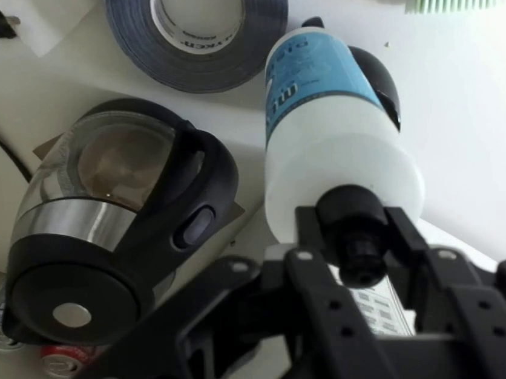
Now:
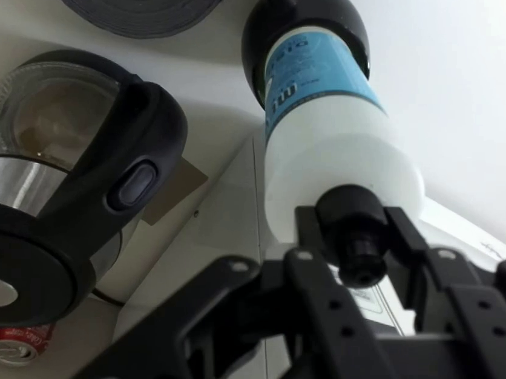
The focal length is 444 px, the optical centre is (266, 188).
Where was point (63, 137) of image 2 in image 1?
[128, 178]
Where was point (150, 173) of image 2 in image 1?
[209, 216]
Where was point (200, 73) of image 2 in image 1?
[243, 120]
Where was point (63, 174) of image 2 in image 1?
[132, 214]
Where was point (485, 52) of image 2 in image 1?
[505, 105]
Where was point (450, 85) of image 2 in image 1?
[472, 134]
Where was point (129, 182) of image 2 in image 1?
[193, 224]
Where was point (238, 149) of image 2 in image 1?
hidden
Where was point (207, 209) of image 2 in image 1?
[244, 241]
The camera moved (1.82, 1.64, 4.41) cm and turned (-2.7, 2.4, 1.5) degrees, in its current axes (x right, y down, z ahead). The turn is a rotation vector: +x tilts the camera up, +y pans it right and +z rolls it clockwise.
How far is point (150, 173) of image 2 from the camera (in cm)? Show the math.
Match in image 1: (209, 216)
Lens distortion: small
Corrected for the turn = (209, 216) rotated by (2.7, -2.4, -1.5) degrees = (191, 197)
Shift in x = 191 − 150 = 41 px
Pixels from centre = 191 − 266 = -75 px
Depth = (focal length × move right − pixels from centre × move ahead) ÷ shift = (444 × 1.82 − (-75) × 4.41) ÷ 41 = (808.08 − (-330.75)) ÷ 41 = 1138.83 ÷ 41 = 27.8 cm
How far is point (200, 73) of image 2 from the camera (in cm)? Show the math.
Match in image 1: (243, 120)
Lens distortion: small
Corrected for the turn = (243, 120) rotated by (2.7, -2.4, -1.5) degrees = (222, 99)
Shift in y = 99 − 73 = 26 px
Pixels from centre = 99 − 188 = -89 px
Depth = (focal length × move down − pixels from centre × move ahead) ÷ shift = (444 × 1.64 − (-89) × 4.41) ÷ 26 = (728.16 − (-392.49)) ÷ 26 = 1120.65 ÷ 26 = 43.1 cm
